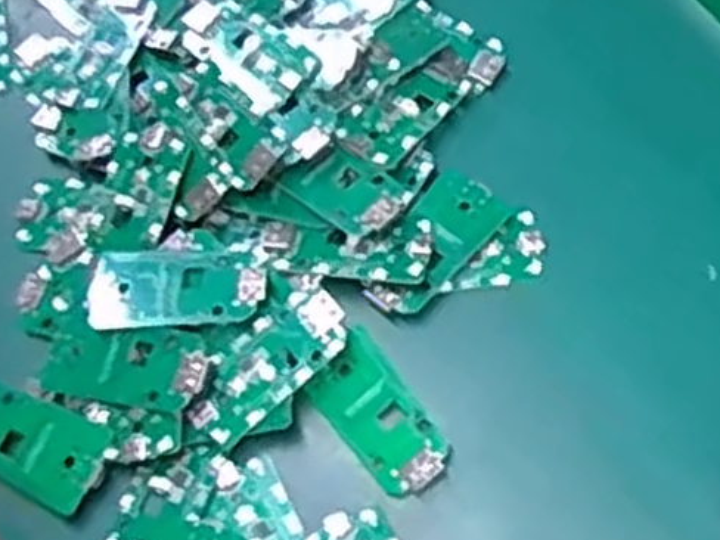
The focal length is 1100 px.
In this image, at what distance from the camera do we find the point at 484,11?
47.5 cm

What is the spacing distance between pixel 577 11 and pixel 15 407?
285mm

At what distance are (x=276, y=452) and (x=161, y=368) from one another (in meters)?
0.051

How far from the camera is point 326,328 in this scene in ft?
1.324

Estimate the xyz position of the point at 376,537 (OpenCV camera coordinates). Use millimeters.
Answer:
(7, 93, 386)

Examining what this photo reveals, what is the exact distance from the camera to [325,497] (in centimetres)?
39.4

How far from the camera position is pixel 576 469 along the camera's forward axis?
1.251 ft

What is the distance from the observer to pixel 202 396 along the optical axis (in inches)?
15.78

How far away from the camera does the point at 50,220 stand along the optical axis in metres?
0.455

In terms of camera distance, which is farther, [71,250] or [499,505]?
[71,250]

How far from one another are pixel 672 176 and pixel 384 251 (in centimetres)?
12.4

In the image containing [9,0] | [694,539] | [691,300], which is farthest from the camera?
[9,0]

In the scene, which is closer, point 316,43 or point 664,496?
point 664,496

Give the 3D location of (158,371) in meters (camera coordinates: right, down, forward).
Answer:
(-0.071, 0.036, 0.403)

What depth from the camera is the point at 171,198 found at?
435 mm

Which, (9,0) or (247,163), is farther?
(9,0)

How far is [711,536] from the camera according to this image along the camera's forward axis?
0.368 meters

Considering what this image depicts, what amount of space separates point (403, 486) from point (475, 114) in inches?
6.13

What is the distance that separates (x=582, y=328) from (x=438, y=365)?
55 millimetres

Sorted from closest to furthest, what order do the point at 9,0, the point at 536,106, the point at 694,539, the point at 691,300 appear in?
the point at 694,539 → the point at 691,300 → the point at 536,106 → the point at 9,0

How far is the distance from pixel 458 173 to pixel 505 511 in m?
0.134

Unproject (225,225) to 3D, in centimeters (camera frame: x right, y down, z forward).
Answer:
(-5.2, -1.8, 44.0)

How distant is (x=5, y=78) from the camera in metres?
0.493
